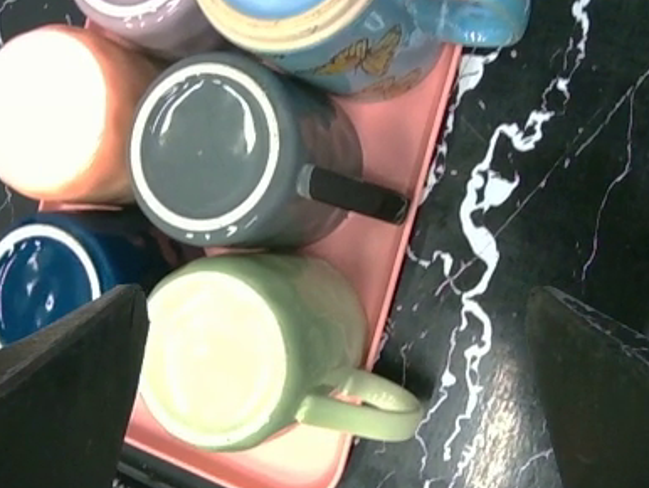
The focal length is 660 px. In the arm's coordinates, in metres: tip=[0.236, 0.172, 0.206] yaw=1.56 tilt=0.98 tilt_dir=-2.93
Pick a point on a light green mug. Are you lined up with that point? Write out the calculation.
Light green mug: pixel (254, 347)
Where the gripper would land if it went straight down: (458, 274)
Gap right in the image ~ -0.068 m
Gap up in the image ~ -0.027 m
Image right, in the arm's axes = (cos(yaw), sin(yaw)) = (cos(1.56), sin(1.56)) = (0.011, 1.000)
Image up, in the arm's axes = (-sin(yaw), cos(yaw)) = (-1.000, 0.011)
Move = gap right * image right + gap up * image up = -0.068 * (0.011, 1.000) + (-0.027) * (-1.000, 0.011) = (0.026, -0.068) m
Target = tip + move = (0.236, 0.172) + (0.026, -0.068) = (0.262, 0.104) m
Distance to move = sqrt(0.026**2 + (-0.068)**2) = 0.073 m
Lined up (within 0.02 m)? 0.073 >= 0.02, so no
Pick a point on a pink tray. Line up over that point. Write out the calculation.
Pink tray: pixel (288, 473)
Where the gripper would land if it went straight down: (458, 274)
Gap right in the image ~ -0.092 m
Gap up in the image ~ -0.106 m
Image right, in the arm's axes = (cos(yaw), sin(yaw)) = (cos(1.56), sin(1.56)) = (0.011, 1.000)
Image up, in the arm's axes = (-sin(yaw), cos(yaw)) = (-1.000, 0.011)
Move = gap right * image right + gap up * image up = -0.092 * (0.011, 1.000) + (-0.106) * (-1.000, 0.011) = (0.105, -0.093) m
Target = tip + move = (0.236, 0.172) + (0.105, -0.093) = (0.341, 0.079) m
Distance to move = sqrt(0.105**2 + (-0.093)**2) = 0.140 m
Lined up already (within 0.02 m)? 0.140 >= 0.02, so no
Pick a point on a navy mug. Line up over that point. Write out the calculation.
Navy mug: pixel (56, 261)
Where the gripper would land if it went straight down: (458, 274)
Gap right in the image ~ -0.171 m
Gap up in the image ~ 0.007 m
Image right, in the arm's axes = (cos(yaw), sin(yaw)) = (cos(1.56), sin(1.56)) = (0.011, 1.000)
Image up, in the arm's axes = (-sin(yaw), cos(yaw)) = (-1.000, 0.011)
Move = gap right * image right + gap up * image up = -0.171 * (0.011, 1.000) + 0.007 * (-1.000, 0.011) = (-0.009, -0.171) m
Target = tip + move = (0.236, 0.172) + (-0.009, -0.171) = (0.227, 0.001) m
Distance to move = sqrt((-0.009)**2 + (-0.171)**2) = 0.171 m
Lined up already (within 0.02 m)? 0.171 >= 0.02, so no
